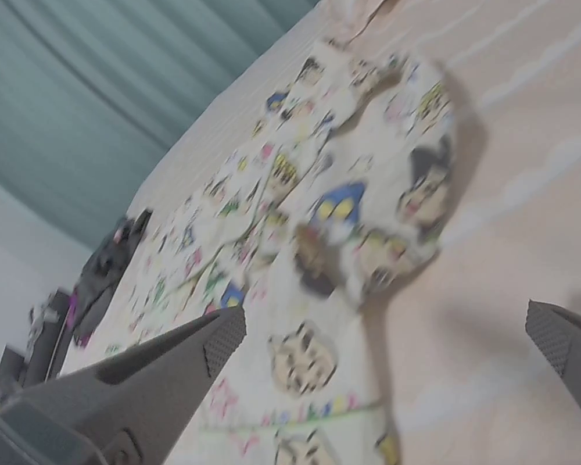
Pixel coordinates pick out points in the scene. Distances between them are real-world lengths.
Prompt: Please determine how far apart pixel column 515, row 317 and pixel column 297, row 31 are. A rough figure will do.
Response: 1076 mm

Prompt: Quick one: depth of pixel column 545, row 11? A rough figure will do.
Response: 146 mm

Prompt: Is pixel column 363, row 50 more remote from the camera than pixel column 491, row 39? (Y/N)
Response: Y

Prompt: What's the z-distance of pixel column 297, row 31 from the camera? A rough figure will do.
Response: 902 mm

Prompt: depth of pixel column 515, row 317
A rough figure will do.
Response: 111 mm

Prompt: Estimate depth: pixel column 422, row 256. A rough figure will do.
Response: 153 mm

